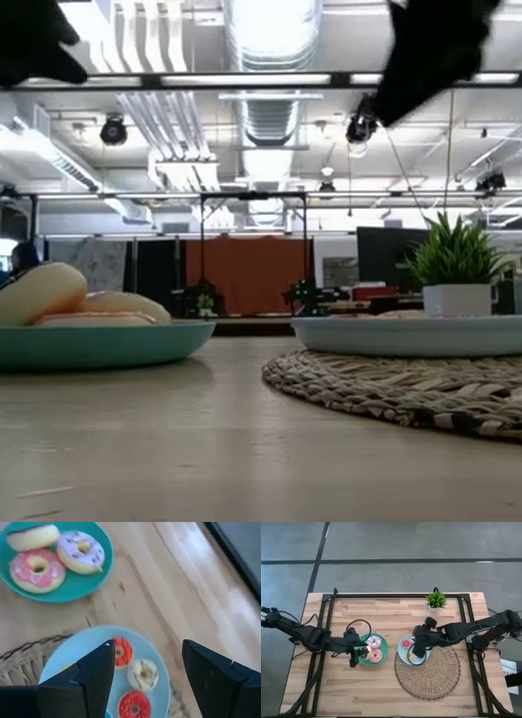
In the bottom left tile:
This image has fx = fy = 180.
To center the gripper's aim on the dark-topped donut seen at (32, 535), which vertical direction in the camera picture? up
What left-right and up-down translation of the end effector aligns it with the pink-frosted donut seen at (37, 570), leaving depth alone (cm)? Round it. left 18 / up 3
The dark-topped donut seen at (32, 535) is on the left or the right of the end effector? left
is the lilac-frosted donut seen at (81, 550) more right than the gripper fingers no
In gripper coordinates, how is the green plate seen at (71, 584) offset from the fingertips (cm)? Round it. left 13 / up 0 / forward 22
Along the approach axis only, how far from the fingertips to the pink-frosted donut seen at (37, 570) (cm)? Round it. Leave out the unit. 21
